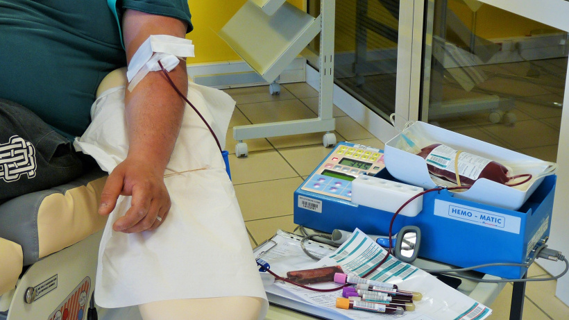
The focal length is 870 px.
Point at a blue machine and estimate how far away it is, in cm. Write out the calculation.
Position in the image: (436, 217)
Opposite edges: (298, 188), (544, 240)
Apparent size = √((544 - 298)² + (240 - 188)²) = 251 px
Physical size ≈ 35.3 cm
Depth = focal length · physical size / apparent size = 870 · 35.3 / 251 = 122.4 cm
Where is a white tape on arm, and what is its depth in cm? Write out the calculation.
Position in the image: (157, 54)
Opposite edges: (126, 73), (191, 40)
Apparent size = √((191 - 126)² + (73 - 40)²) = 73 px
Physical size ≈ 10.7 cm
Depth = focal length · physical size / apparent size = 870 · 10.7 / 73 = 127.5 cm
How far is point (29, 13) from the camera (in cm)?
126.9
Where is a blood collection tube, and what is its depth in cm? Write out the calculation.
Position in the image: (367, 306)
Opposite edges: (336, 302), (404, 311)
Apparent size = √((404 - 336)² + (311 - 302)²) = 69 px
Physical size ≈ 8.8 cm
Depth = focal length · physical size / apparent size = 870 · 8.8 / 69 = 111.0 cm
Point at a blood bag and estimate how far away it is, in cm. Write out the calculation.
Position in the image: (463, 166)
Opposite edges: (418, 155), (527, 180)
Apparent size = √((527 - 418)² + (180 - 155)²) = 112 px
Physical size ≈ 16.1 cm
Depth = focal length · physical size / apparent size = 870 · 16.1 / 112 = 125.1 cm
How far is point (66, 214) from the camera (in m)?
1.111
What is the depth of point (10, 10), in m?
1.249
